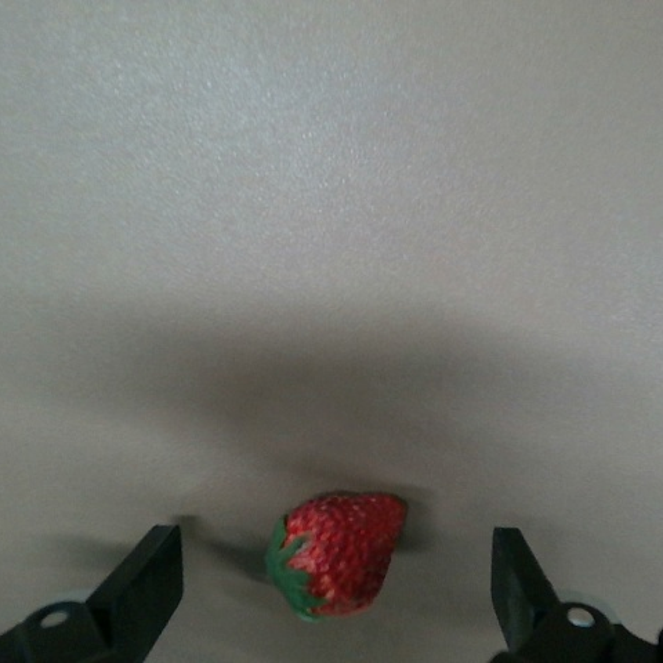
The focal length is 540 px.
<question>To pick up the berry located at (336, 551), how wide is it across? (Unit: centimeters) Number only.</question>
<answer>3.3</answer>
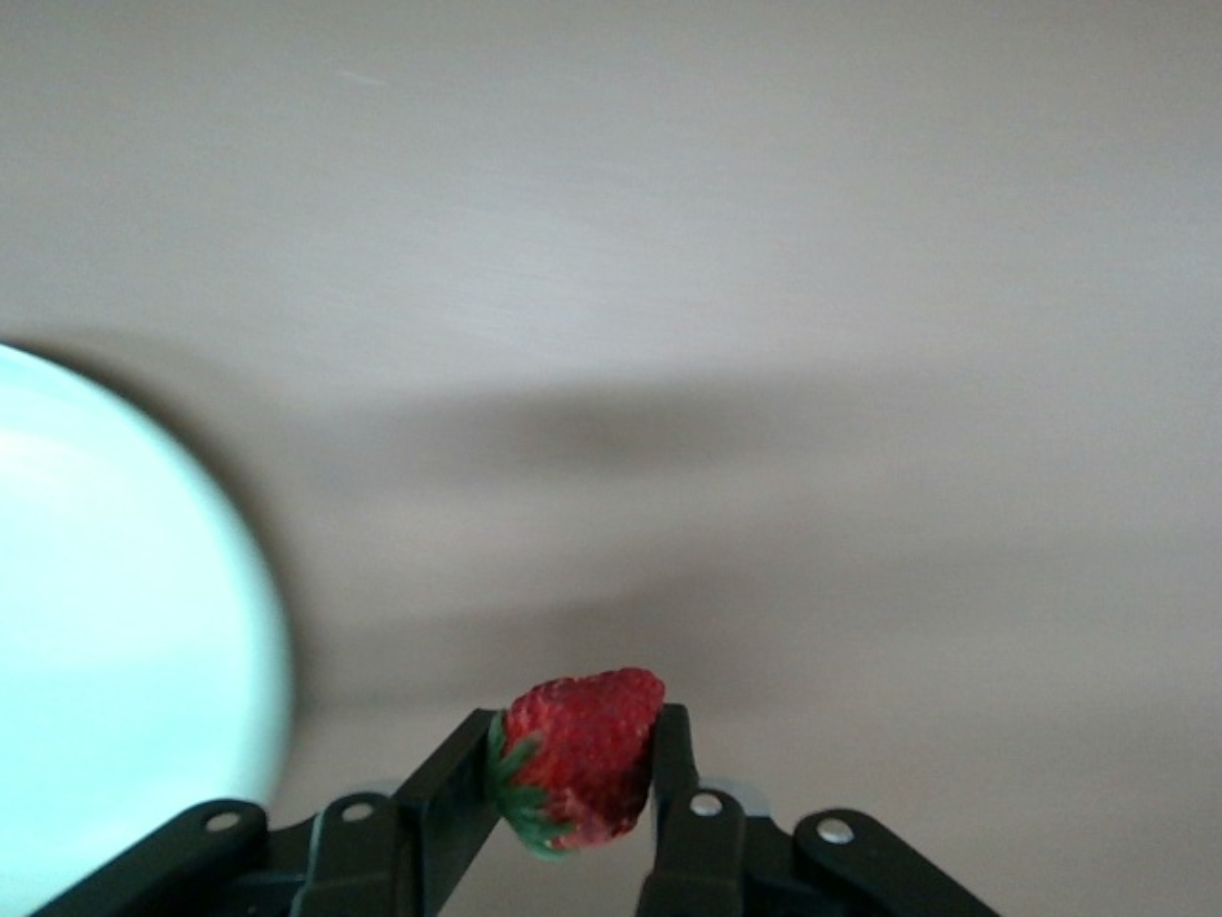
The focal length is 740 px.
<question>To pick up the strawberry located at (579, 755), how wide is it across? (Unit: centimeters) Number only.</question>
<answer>3.0</answer>
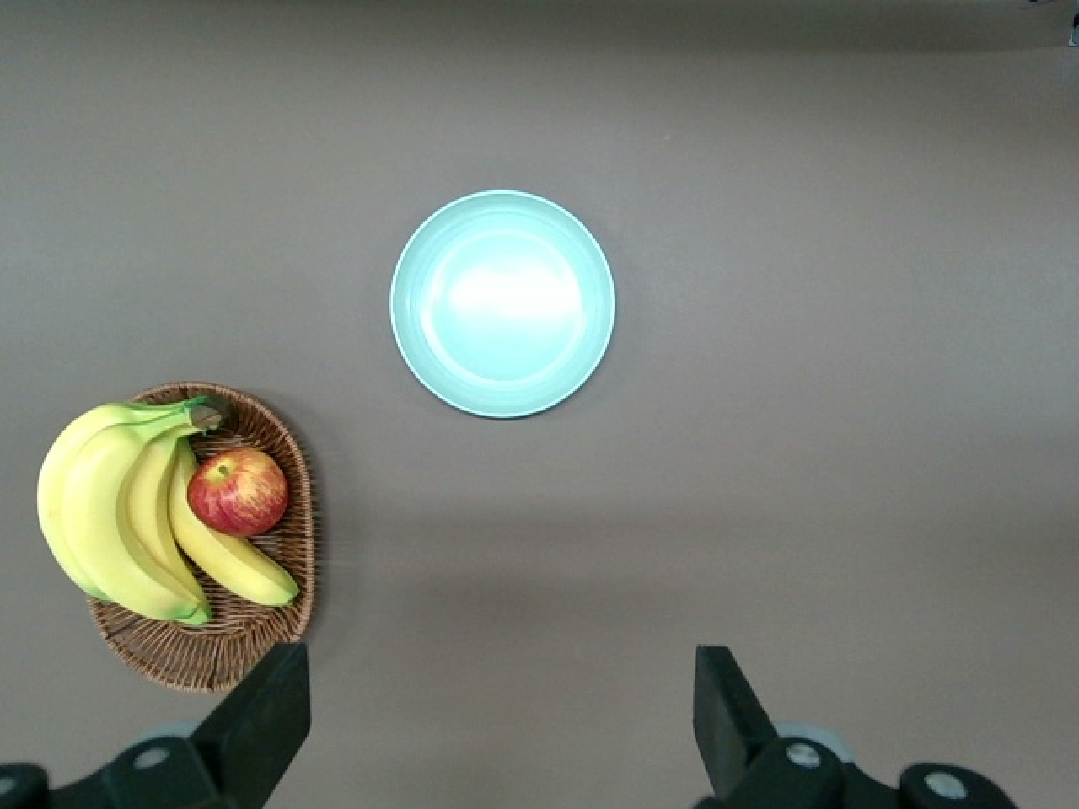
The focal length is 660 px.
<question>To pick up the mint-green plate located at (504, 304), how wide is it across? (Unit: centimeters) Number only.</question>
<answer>19.9</answer>
